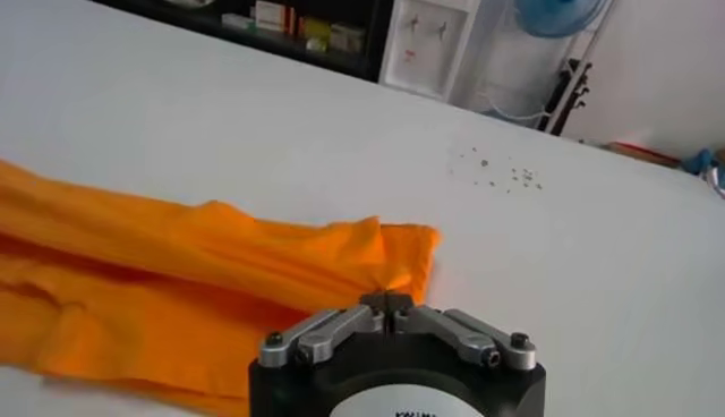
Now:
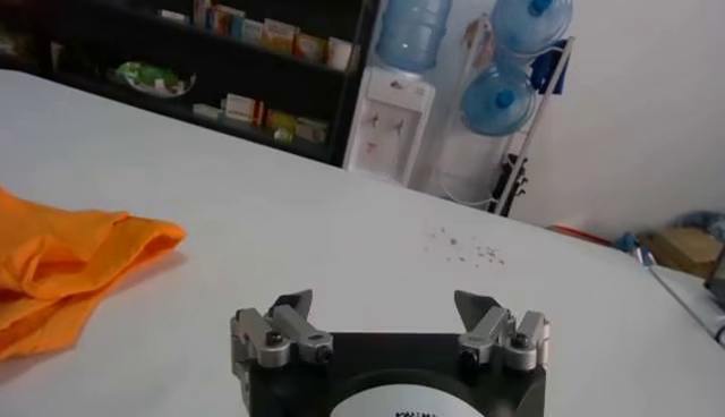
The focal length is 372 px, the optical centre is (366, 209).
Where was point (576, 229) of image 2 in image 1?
[639, 146]
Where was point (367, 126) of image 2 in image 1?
[405, 31]
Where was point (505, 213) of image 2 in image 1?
[558, 129]
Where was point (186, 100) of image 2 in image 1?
[214, 10]
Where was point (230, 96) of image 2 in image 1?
[259, 3]
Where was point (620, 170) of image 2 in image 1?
[708, 74]
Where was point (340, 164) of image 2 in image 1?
[376, 78]
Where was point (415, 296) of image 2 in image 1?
[432, 225]
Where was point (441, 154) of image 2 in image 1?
[489, 62]
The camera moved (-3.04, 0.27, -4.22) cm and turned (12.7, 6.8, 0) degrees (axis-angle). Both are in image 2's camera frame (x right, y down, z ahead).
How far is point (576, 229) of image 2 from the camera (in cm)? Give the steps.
Match in image 1: (639, 146)
Lens distortion: small
Without the rotation = (639, 146) rotated by (-12.7, -6.8, 0) degrees = (574, 231)
Shift in x = 574 - 576 = -2 px, too small to triangulate
Depth by eye: about 203.1 cm
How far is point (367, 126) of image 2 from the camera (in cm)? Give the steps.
Match in image 1: (405, 31)
Lens distortion: small
Without the rotation = (405, 31) rotated by (-12.7, -6.8, 0) degrees = (359, 125)
Shift in x = 359 - 367 = -8 px, too small to triangulate
Depth by eye: about 156.6 cm
